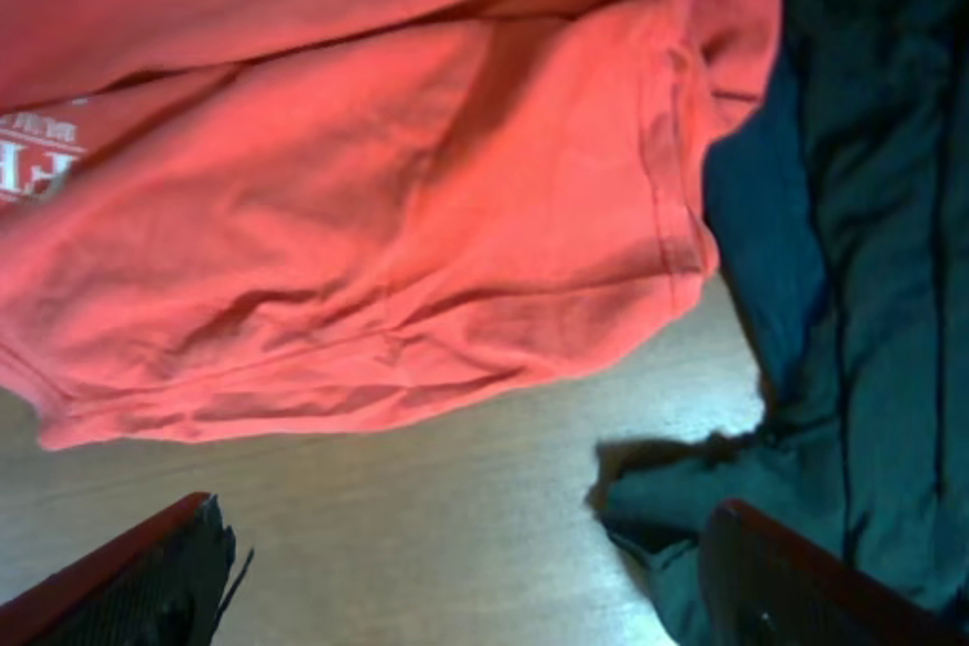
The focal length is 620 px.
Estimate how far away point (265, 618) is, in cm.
31.2
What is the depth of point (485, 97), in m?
0.279
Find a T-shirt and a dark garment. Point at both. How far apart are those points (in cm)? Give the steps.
T-shirt: at (304, 187), depth ≈ 29.3 cm
Dark garment: at (757, 189), depth ≈ 29.2 cm
Offset in the image plane ≈ 21.5 cm
Depth offset = 29.3 − 29.2 = 0.1 cm
Distance = √(offset in the image plane² + depth offset²) = √(21.5² + 0.1²) = 21.5 cm
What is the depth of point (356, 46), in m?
0.277
